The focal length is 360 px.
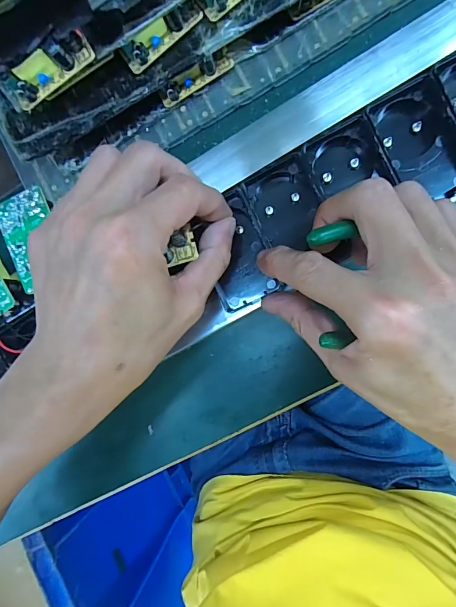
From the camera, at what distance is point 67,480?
34.9cm

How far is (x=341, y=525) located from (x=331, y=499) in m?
0.028

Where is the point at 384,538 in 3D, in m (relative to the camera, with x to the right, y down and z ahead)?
(0.143, 0.216, 0.319)

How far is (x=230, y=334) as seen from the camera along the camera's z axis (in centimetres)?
30.9

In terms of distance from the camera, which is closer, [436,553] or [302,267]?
[302,267]

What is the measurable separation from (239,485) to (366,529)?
14.5 centimetres

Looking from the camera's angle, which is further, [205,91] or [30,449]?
[205,91]

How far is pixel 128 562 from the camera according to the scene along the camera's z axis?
0.478 meters

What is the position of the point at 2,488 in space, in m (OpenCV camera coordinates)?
(-0.114, 0.094, 0.179)

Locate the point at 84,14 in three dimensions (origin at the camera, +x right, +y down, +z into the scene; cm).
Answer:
(-8.7, -17.4, 22.4)

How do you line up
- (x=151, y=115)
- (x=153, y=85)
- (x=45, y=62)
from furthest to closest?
(x=151, y=115)
(x=153, y=85)
(x=45, y=62)

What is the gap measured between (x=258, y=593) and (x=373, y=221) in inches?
12.43

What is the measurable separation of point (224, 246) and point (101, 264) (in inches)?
3.13

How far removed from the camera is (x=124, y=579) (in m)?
0.452

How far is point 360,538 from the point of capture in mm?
320

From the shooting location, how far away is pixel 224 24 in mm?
266

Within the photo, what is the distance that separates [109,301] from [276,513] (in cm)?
31.2

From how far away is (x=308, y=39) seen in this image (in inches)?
11.35

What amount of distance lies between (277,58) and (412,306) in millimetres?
244

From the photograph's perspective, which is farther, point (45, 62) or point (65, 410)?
point (45, 62)

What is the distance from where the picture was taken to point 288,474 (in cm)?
39.4

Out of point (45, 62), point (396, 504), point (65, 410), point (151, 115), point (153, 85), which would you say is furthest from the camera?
point (396, 504)

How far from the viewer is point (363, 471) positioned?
38.2cm
